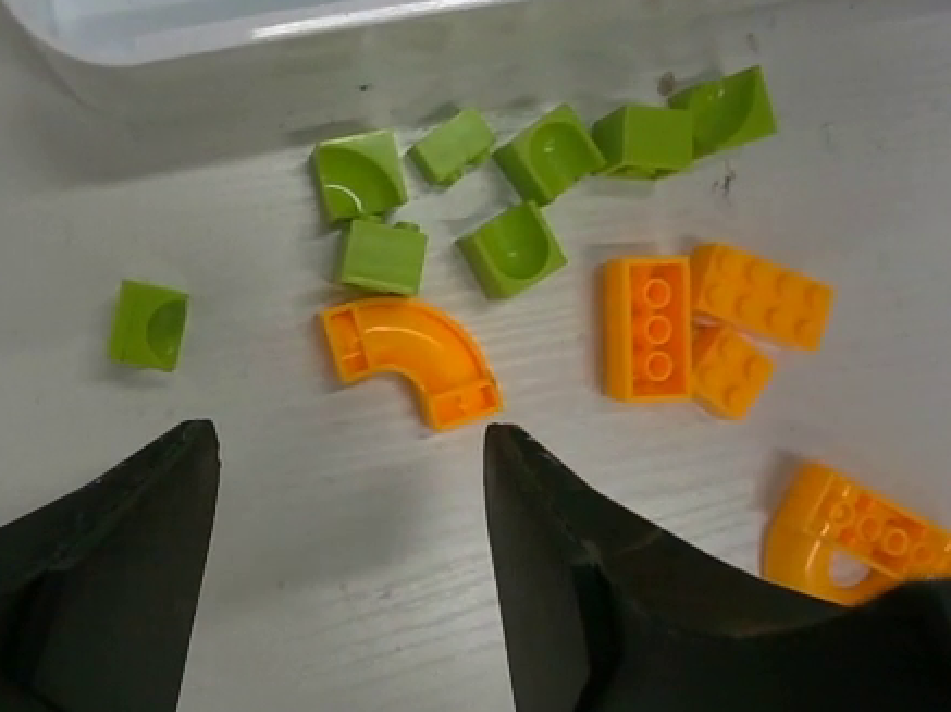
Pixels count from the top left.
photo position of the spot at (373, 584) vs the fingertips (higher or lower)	lower
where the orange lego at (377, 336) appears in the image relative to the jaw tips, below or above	above
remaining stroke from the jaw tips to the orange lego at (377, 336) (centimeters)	3
